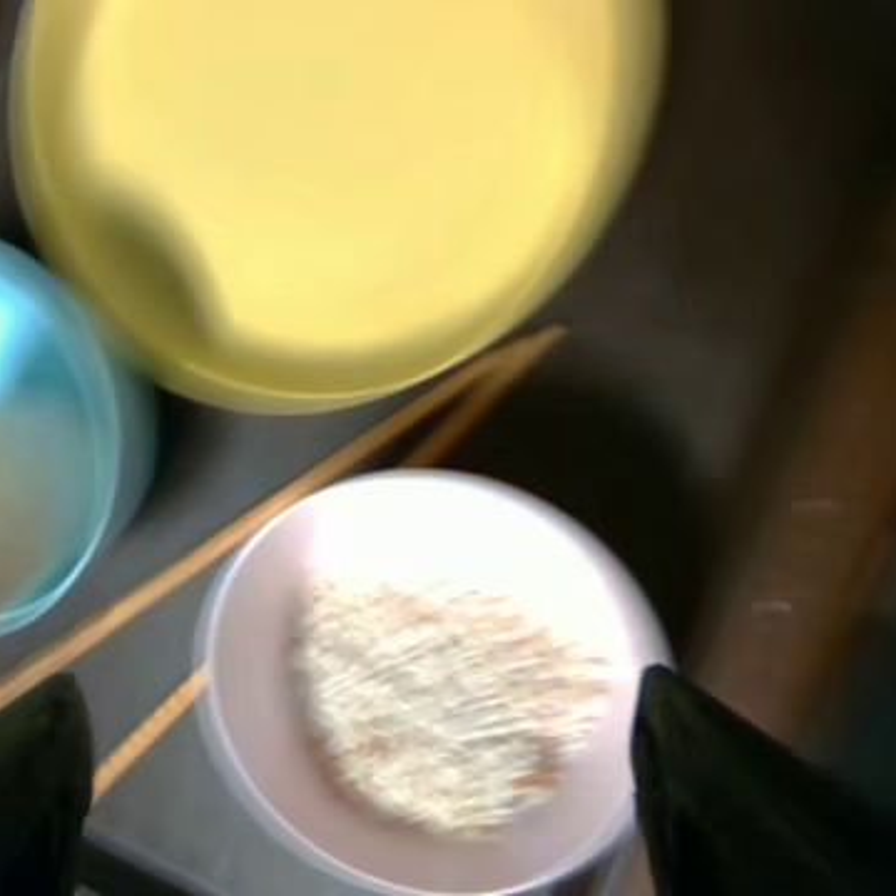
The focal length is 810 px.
<question>The gripper must shift which way to line up with the wooden chopstick @ (521,349), left or right? Tell me briefly.</question>
<answer>Right!</answer>
<question>how much left or right till im lined up with the yellow plate @ (322,172)
(in millimetres) Tell me briefly.</question>
<answer>Roughly 8 mm to the left for the yellow plate @ (322,172).</answer>
<question>Along the line the hand is pointing, how far ahead of the fingertips does the yellow plate @ (322,172) lie? (in millimetres) Tell me briefly.</question>
<answer>Roughly 186 mm ahead of the tips.</answer>
